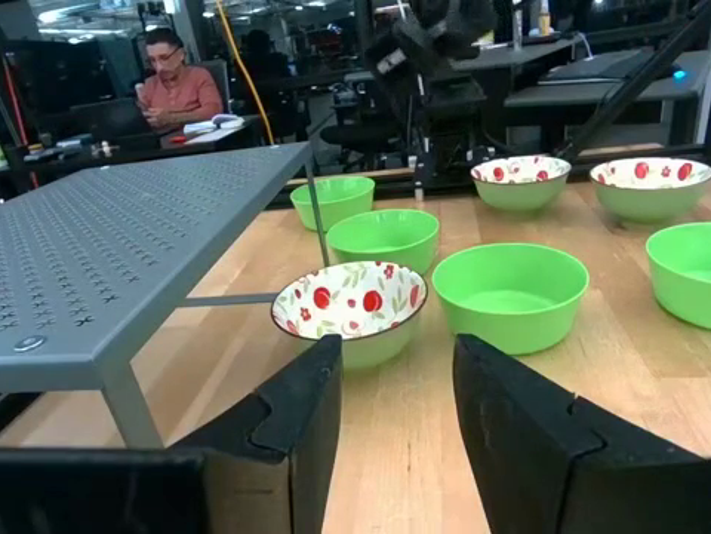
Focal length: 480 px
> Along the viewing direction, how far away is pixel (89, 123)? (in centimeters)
204.2 cm.
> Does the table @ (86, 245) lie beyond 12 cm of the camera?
Yes.
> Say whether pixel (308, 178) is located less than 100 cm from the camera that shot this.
Yes.
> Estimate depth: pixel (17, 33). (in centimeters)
248.0 cm.
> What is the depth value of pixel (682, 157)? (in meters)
0.702 m.
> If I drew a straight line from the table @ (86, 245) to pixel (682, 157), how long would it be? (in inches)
30.8 in.
